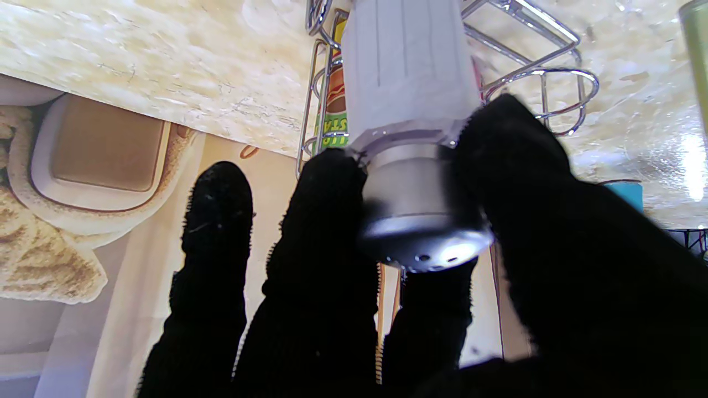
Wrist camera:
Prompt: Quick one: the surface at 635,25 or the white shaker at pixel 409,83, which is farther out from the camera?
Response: The surface at 635,25.

